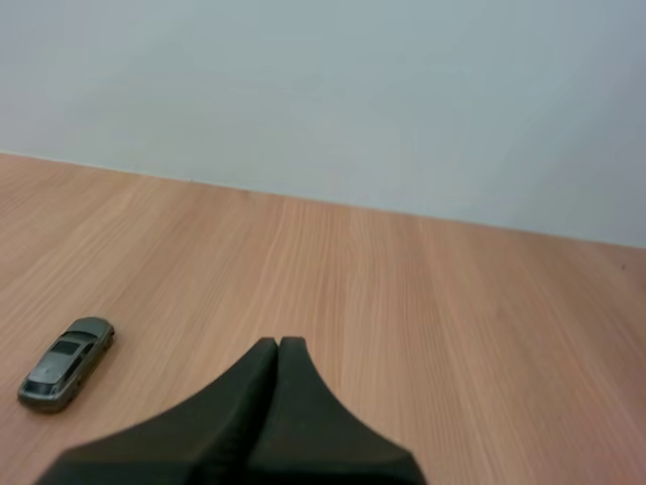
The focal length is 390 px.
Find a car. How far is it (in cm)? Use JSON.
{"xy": [52, 384], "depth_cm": 21.8}
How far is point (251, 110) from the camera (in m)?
0.437
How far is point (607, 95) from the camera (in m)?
0.400
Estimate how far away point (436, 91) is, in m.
0.411
